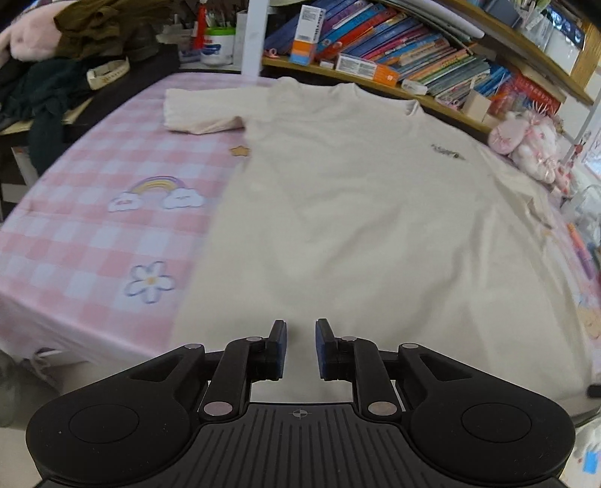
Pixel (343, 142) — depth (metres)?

0.363 metres

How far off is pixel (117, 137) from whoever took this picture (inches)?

11.8 inches

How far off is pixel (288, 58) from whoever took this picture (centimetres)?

51.2 centimetres

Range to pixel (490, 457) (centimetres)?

3.6 centimetres

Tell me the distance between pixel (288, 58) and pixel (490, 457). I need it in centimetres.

68.4 centimetres

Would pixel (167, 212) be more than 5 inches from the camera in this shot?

Yep

